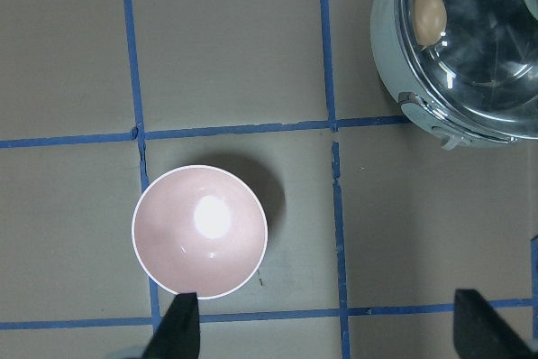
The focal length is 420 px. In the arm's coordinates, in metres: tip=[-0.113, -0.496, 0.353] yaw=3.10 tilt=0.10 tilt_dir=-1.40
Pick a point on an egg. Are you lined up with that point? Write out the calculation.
Egg: at (429, 11)
Where the gripper would land: (309, 193)
Offset right in the picture ~ 0.125 m
Offset up in the picture ~ 0.194 m
Picture right, in the arm's axes = (cos(yaw), sin(yaw)) = (cos(3.10), sin(3.10)) = (-0.999, 0.042)
Picture up, in the arm's axes = (-sin(yaw), cos(yaw)) = (-0.042, -0.999)
Move = offset right * picture right + offset up * picture up = 0.125 * (-0.999, 0.042) + 0.194 * (-0.042, -0.999) = (-0.133, -0.189) m
Goal = tip + move = (-0.113, -0.496) + (-0.133, -0.189) = (-0.246, -0.685) m
Distance to move = sqrt((-0.133)**2 + (-0.189)**2) = 0.231 m
Lined up (within 0.02 m)? 0.231 >= 0.02, so no
